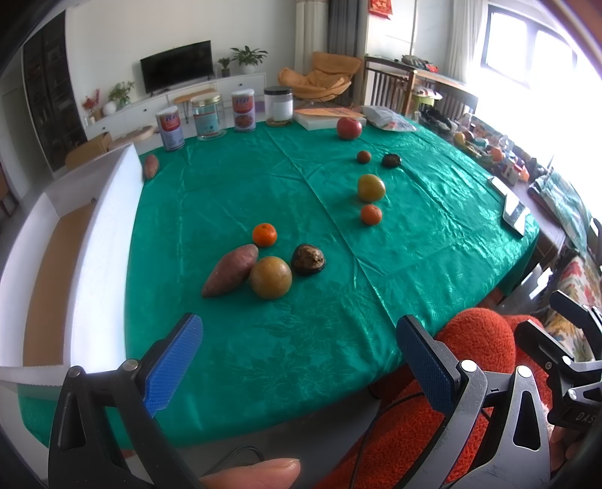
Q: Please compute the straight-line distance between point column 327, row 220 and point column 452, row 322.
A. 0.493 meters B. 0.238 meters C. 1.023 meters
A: B
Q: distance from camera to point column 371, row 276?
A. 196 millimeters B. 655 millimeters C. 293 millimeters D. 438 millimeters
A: C
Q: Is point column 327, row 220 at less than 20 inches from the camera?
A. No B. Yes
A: B
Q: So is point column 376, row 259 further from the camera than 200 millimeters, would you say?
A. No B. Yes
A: B
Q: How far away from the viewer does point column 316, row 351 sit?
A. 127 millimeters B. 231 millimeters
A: B
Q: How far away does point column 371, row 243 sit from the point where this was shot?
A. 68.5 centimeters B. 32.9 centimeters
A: B
